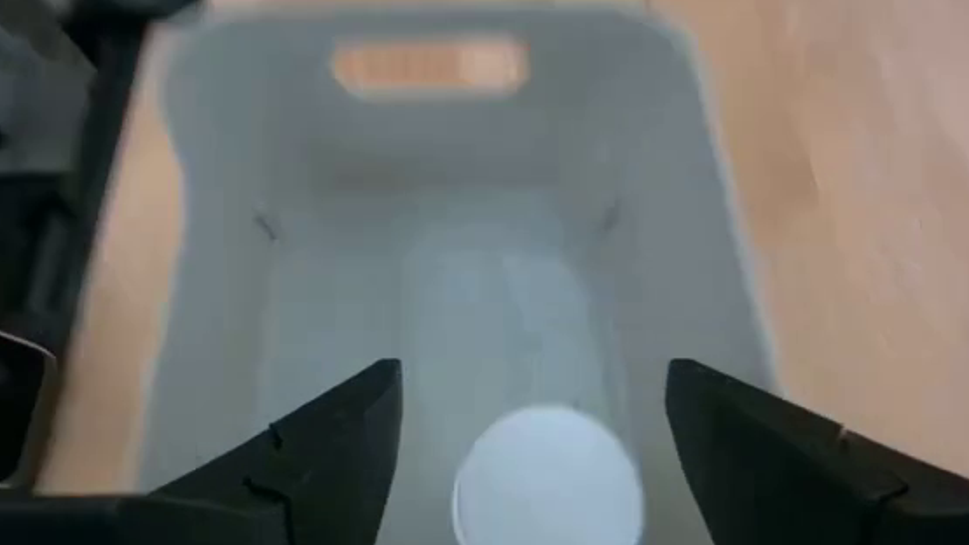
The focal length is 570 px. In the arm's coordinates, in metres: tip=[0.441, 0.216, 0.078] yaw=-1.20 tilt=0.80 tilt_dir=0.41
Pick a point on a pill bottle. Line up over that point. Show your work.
Pill bottle: pixel (547, 493)
Spot straight below the gripper: (531, 388)
Offset right in the picture ≈ 0.003 m
Offset up in the picture ≈ -0.020 m
Picture right, in the arm's axes = (cos(yaw), sin(yaw)) = (cos(-1.20), sin(-1.20)) = (0.362, -0.932)
Picture up, in the arm's axes = (-sin(yaw), cos(yaw)) = (0.932, 0.362)
Move = offset right × picture right + offset up × picture up = 0.003 × (0.362, -0.932) + (-0.020) × (0.932, 0.362) = (-0.018, -0.010) m
Goal = tip + move = (0.441, 0.216) + (-0.018, -0.010) = (0.423, 0.206) m
Length of the move = √((-0.018)² + (-0.010)²) = 0.021 m
Lined up before moving (within 0.02 m)? 0.021 ≥ 0.02, so no
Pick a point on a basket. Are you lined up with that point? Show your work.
Basket: pixel (210, 266)
Spot straight below the gripper: (531, 388)
Offset right in the picture ≈ -0.091 m
Offset up in the picture ≈ 0.046 m
Picture right, in the arm's axes = (cos(yaw), sin(yaw)) = (cos(-1.20), sin(-1.20)) = (0.362, -0.932)
Picture up, in the arm's axes = (-sin(yaw), cos(yaw)) = (0.932, 0.362)
Move = offset right × picture right + offset up × picture up = -0.091 × (0.362, -0.932) + 0.046 × (0.932, 0.362) = (0.010, 0.101) m
Goal = tip + move = (0.441, 0.216) + (0.010, 0.101) = (0.451, 0.317) m
Length of the move = √(0.010² + 0.101²) = 0.101 m
Lined up (within 0.02 m)? 0.101 ≥ 0.02, so no
